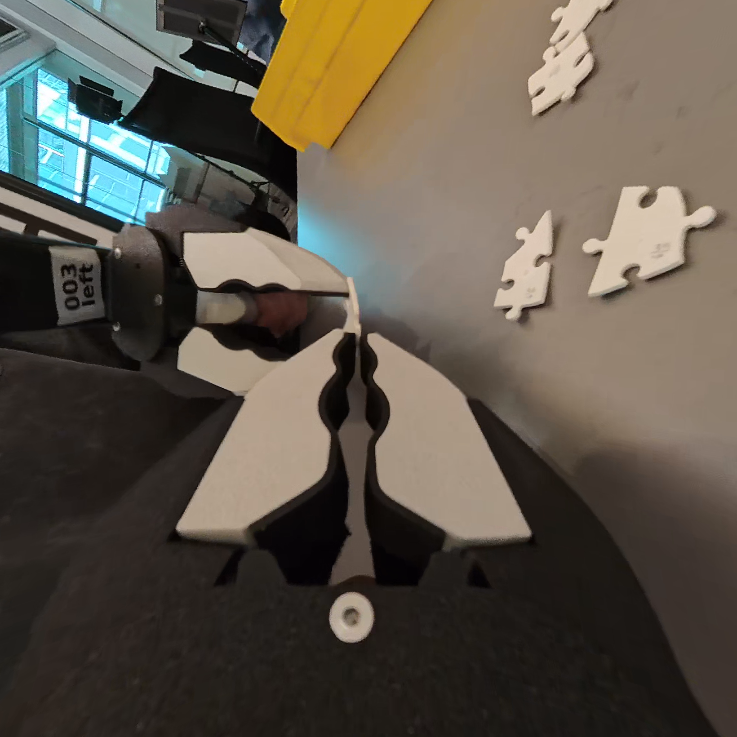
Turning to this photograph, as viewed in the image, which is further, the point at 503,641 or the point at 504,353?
the point at 504,353

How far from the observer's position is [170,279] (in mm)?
184

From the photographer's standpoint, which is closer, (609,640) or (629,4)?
(609,640)

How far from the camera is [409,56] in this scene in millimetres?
335

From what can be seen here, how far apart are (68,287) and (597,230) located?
0.245 meters

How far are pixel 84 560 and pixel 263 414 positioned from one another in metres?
0.042

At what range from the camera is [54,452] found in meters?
0.245

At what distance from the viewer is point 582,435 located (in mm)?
124

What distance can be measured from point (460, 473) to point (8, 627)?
25.8 centimetres

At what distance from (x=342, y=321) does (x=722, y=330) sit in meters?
0.225

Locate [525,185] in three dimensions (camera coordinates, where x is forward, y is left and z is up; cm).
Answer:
(17.5, -7.5, 8.8)

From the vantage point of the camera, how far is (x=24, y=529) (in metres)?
0.213

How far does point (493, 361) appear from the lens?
0.162m

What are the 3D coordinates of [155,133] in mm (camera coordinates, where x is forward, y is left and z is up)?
(999, 604, 667)

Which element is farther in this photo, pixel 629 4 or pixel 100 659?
pixel 629 4

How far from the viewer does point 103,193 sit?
14.283 ft

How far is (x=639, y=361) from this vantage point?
116mm

